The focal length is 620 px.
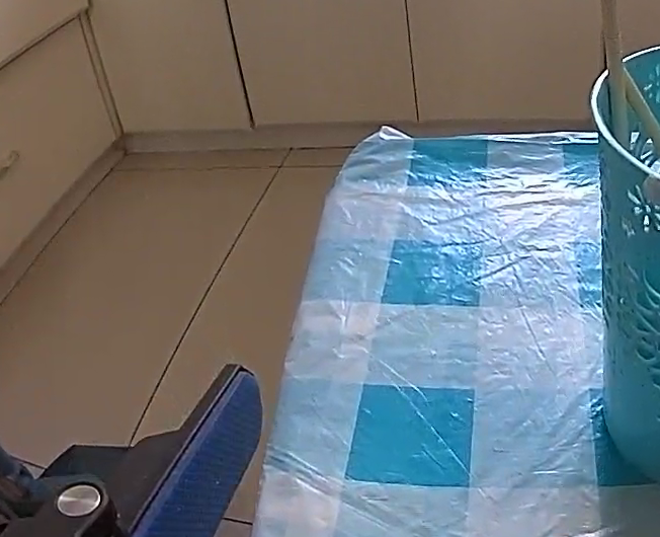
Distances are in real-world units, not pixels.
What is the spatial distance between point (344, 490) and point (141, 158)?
4.479 ft

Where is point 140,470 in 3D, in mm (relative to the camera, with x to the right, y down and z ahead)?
(-30, 31, 90)

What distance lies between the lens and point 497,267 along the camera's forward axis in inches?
13.96

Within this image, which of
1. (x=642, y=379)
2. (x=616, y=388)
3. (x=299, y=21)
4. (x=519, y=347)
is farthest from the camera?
(x=299, y=21)

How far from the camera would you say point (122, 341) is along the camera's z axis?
102.6cm

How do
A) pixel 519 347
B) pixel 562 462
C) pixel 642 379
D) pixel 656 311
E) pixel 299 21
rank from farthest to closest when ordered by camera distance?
pixel 299 21 → pixel 519 347 → pixel 562 462 → pixel 642 379 → pixel 656 311

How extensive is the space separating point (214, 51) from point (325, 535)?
1162mm

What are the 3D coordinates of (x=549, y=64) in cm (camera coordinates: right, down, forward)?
(39.6, -37.7, 105.4)

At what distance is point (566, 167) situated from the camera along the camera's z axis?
1.353 ft

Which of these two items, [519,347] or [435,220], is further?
[435,220]

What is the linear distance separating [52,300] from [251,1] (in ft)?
2.289

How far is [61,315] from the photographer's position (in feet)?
3.637

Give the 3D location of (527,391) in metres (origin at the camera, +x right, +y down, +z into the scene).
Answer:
(0.093, 0.061, 0.287)

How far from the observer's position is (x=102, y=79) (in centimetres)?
135.3

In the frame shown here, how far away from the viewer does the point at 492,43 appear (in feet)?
3.491

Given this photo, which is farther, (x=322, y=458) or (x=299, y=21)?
(x=299, y=21)

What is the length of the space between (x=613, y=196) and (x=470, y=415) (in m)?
0.146

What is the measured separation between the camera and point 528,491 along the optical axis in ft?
0.810

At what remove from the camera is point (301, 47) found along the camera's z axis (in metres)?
1.186

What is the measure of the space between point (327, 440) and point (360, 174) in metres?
0.220

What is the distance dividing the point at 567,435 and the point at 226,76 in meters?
1.169

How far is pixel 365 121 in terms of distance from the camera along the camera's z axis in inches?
49.78
